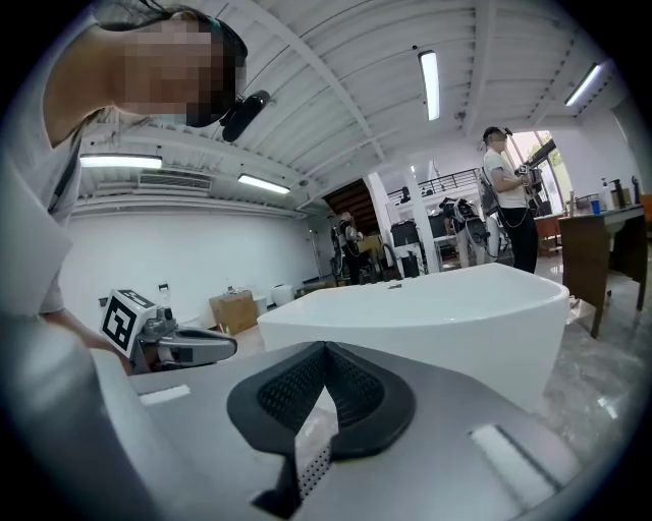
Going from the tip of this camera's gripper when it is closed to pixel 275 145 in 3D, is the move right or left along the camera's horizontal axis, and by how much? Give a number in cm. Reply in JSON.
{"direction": "left", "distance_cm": 79.2}

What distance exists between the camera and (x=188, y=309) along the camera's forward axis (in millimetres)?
2155

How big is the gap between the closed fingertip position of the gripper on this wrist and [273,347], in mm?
832

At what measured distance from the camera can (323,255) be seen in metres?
5.463

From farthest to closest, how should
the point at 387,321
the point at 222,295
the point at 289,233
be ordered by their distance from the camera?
the point at 289,233 → the point at 222,295 → the point at 387,321

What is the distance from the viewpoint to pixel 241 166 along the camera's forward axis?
2.230 meters

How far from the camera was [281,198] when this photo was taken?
3.872m

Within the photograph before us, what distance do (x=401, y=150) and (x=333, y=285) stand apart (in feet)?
11.373

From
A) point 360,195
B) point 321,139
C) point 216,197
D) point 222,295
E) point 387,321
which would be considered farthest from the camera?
point 360,195

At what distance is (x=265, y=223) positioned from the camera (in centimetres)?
392.7

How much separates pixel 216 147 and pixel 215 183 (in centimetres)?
107.0

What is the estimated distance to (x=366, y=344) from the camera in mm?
469

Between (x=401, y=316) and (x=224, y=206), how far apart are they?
135.36 inches

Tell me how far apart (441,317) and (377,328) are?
0.197 meters

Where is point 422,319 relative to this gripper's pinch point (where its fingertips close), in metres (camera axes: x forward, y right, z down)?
(0.306, 0.301, 0.119)

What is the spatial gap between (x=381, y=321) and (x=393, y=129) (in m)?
2.849

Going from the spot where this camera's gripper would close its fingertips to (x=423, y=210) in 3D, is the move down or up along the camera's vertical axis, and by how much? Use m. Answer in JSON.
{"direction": "up", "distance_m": 1.062}

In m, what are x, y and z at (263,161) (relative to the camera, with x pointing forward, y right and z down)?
(2.200, -1.049, -1.704)

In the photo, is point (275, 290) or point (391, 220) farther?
point (391, 220)

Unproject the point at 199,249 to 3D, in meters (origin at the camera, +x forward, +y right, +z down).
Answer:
(2.504, -2.473, -0.259)

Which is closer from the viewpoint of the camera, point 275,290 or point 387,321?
point 387,321

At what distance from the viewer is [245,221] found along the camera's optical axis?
3430mm

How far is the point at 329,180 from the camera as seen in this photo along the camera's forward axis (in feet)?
11.352

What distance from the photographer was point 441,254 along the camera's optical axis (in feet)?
8.514

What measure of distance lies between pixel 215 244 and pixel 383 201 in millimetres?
4329

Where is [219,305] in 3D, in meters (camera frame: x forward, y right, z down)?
(2.139, -1.706, 0.685)

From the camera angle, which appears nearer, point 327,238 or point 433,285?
point 433,285
